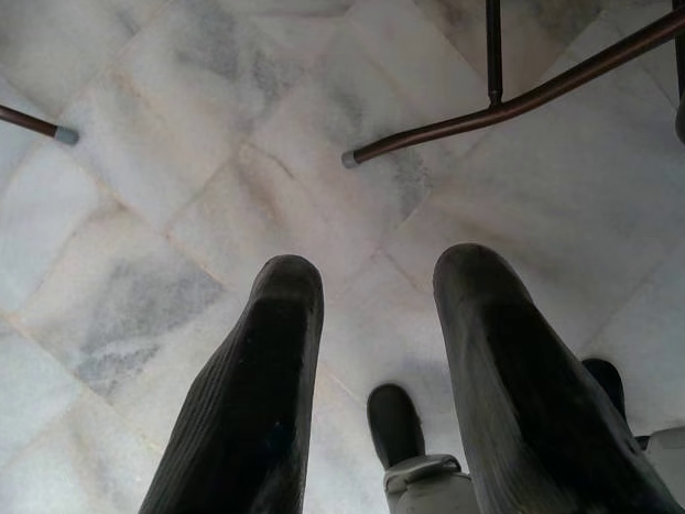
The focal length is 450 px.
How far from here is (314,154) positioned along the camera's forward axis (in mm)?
717

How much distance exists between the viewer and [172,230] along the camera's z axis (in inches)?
28.11

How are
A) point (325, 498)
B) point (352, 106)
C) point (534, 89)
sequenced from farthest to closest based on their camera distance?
1. point (352, 106)
2. point (325, 498)
3. point (534, 89)

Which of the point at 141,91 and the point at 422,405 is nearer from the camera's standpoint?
the point at 422,405

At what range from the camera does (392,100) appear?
2.363 ft

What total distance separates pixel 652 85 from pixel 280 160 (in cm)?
60.5

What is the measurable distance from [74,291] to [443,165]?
0.616 m

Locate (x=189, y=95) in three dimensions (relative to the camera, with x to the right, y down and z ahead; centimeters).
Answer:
(-25.2, -26.8, 74.4)

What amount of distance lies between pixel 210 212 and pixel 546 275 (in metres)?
0.529

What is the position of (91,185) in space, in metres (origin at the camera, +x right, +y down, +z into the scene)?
(-0.408, -0.117, 0.733)

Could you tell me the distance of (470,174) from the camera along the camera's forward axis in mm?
697

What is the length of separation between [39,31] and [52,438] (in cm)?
68.5

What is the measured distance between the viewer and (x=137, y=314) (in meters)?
0.700

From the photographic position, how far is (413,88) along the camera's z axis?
721 millimetres

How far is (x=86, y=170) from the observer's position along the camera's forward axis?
0.738 metres

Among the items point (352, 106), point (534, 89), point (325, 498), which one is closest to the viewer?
point (534, 89)

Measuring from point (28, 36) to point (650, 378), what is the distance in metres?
1.157

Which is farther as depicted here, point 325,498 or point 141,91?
point 141,91

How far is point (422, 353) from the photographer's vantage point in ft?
2.187

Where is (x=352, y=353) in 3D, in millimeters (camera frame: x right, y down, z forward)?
(17, 146, 672)

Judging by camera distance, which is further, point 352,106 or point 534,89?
point 352,106

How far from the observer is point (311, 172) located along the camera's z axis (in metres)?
0.713

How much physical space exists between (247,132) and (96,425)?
0.510 metres
